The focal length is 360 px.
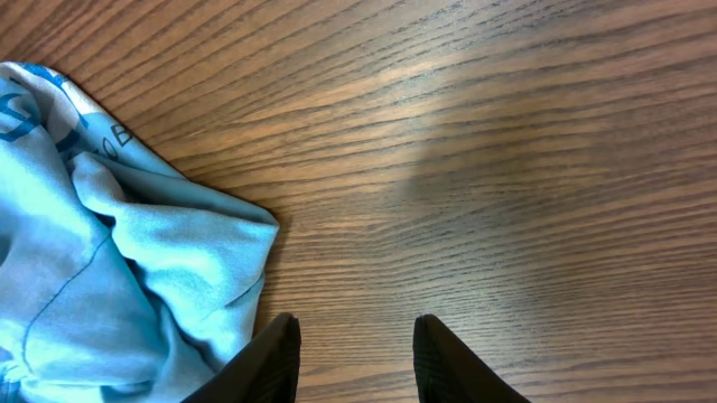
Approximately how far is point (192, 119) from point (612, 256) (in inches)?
8.89

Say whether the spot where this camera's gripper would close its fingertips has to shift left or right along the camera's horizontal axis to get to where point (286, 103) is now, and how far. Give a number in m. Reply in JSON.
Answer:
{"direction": "left", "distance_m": 0.035}

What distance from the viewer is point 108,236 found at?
0.662ft

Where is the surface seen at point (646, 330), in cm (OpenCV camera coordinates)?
(13.9, 6.2, 17.1)

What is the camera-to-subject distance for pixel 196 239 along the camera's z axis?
19.3 centimetres

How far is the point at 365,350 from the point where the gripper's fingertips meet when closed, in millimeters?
140

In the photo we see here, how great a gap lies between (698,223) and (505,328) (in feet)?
0.314

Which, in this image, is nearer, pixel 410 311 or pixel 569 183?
pixel 569 183

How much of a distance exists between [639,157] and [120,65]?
0.267 meters

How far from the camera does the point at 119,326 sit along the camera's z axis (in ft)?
0.648

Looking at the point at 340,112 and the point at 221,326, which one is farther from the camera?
the point at 221,326

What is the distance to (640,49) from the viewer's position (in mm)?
139

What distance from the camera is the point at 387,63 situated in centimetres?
16.7

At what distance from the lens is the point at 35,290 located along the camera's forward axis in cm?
19.0

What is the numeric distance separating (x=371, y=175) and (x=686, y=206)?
13.6cm

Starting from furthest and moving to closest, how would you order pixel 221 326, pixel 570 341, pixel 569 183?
pixel 221 326
pixel 570 341
pixel 569 183

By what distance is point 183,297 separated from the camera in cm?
20.2

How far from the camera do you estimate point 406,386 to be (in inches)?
8.76

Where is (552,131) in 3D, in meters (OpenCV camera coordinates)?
(0.085, -0.030, 0.156)

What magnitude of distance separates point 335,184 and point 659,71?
145 millimetres

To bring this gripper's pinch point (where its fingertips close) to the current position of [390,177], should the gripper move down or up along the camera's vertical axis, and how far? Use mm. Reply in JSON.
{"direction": "up", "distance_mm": 46}

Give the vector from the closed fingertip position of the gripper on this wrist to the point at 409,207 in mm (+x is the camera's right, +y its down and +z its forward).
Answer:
(28, -31, 90)

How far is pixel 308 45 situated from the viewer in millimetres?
174

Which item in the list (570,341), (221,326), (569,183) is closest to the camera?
(569,183)

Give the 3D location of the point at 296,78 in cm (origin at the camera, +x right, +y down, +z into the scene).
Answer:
(-2.9, -6.0, 18.1)

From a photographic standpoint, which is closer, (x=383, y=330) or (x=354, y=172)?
(x=354, y=172)
